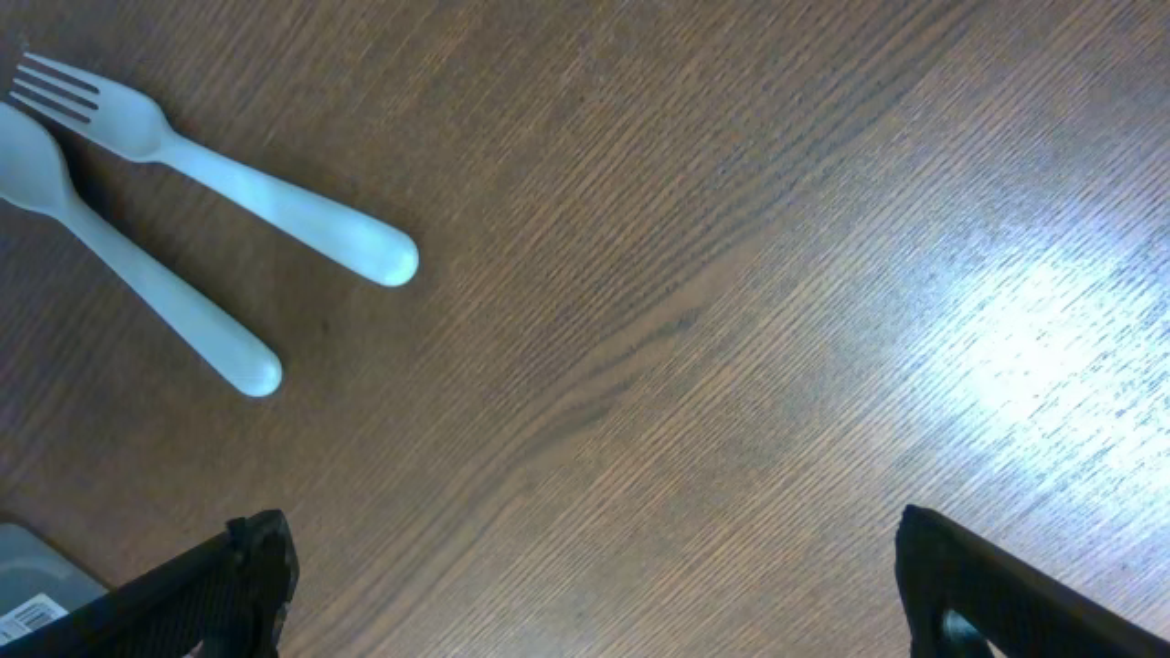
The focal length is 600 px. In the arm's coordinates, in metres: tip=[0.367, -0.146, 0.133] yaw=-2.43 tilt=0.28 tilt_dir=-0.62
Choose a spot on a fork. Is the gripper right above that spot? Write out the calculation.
Fork: at (123, 125)
Where the gripper would land: (605, 360)
Error right in the image ~ -0.183 m
Error up in the image ~ 0.089 m
Image right, in the arm's axes = (cos(yaw), sin(yaw)) = (cos(-2.43), sin(-2.43)) = (-0.757, -0.653)
Image up, in the arm's axes = (-sin(yaw), cos(yaw)) = (0.653, -0.757)
Move = error right * image right + error up * image up = -0.183 * (-0.757, -0.653) + 0.089 * (0.653, -0.757) = (0.197, 0.052) m
Goal = tip + move = (0.367, -0.146) + (0.197, 0.052) = (0.564, -0.094) m
Distance to move = sqrt(0.197**2 + 0.052**2) = 0.204 m
Lined up (within 0.02 m)? 0.204 >= 0.02, so no
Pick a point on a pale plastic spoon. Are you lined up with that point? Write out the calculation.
Pale plastic spoon: at (33, 174)
Where the gripper would land: (605, 360)
Error right in the image ~ -0.221 m
Error up in the image ~ 0.071 m
Image right, in the arm's axes = (cos(yaw), sin(yaw)) = (cos(-2.43), sin(-2.43)) = (-0.757, -0.653)
Image up, in the arm's axes = (-sin(yaw), cos(yaw)) = (0.653, -0.757)
Move = error right * image right + error up * image up = -0.221 * (-0.757, -0.653) + 0.071 * (0.653, -0.757) = (0.214, 0.091) m
Goal = tip + move = (0.367, -0.146) + (0.214, 0.091) = (0.581, -0.055) m
Distance to move = sqrt(0.214**2 + 0.091**2) = 0.233 m
Lined up (within 0.02 m)? 0.233 >= 0.02, so no
